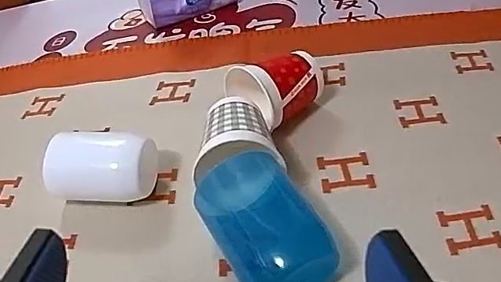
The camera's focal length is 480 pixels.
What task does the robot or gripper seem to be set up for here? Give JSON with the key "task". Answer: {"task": "handling the cups on the table, perhaps picking them up or stacking them"}
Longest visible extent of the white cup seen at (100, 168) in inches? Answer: approximately 4.1 inches
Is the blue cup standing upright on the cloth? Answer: No, the blue cup is lying on its side.
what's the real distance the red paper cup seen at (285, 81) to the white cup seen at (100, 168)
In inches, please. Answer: approximately 7.2 inches
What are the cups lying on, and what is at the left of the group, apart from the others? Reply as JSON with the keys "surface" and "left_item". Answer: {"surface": "beige cloth with an orange H pattern", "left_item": "white cup"}
